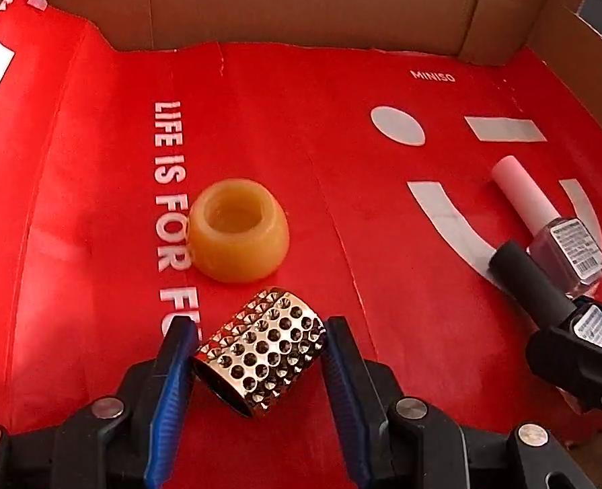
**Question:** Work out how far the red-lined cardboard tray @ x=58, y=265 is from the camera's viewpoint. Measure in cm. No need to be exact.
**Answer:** 12 centimetres

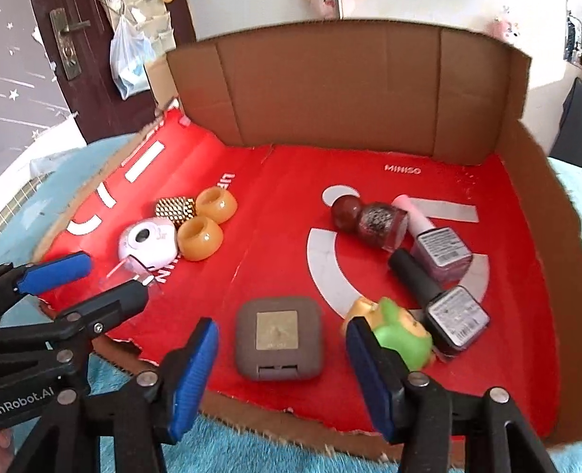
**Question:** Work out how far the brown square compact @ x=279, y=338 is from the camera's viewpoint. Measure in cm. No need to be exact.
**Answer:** 15 centimetres

